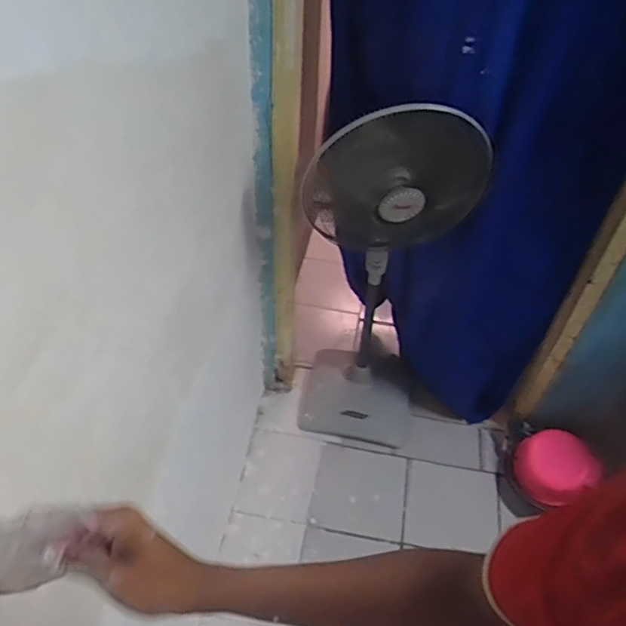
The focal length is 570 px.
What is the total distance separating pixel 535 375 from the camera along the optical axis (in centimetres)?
194.8

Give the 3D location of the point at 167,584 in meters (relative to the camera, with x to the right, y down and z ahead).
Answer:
(-0.113, 0.212, 0.442)

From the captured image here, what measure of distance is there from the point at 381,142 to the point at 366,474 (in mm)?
1172

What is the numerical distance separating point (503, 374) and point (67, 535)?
1787mm

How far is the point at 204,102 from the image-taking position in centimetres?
146.7

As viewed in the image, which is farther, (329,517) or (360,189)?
(329,517)

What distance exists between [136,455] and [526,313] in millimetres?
1300

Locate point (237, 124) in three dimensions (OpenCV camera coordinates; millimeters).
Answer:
(-193, -480, 1439)

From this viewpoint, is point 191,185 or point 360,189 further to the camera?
point 191,185

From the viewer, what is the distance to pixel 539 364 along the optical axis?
1.90 m

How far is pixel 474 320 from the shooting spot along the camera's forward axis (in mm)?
1822

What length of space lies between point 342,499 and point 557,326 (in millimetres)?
887

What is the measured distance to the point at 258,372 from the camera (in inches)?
79.01

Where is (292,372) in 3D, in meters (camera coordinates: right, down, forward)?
(-0.082, 0.233, 2.229)

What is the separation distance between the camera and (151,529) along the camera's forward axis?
0.46 metres

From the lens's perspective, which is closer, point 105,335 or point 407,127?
point 407,127

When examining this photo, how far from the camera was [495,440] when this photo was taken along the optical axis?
6.727 feet

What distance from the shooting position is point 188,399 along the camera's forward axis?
1.86 metres

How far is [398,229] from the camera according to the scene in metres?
1.54

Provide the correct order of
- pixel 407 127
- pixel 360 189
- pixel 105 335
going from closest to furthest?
pixel 407 127 < pixel 360 189 < pixel 105 335

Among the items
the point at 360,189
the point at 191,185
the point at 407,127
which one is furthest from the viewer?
the point at 191,185

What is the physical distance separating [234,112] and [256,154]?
0.12m

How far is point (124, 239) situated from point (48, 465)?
0.69 meters
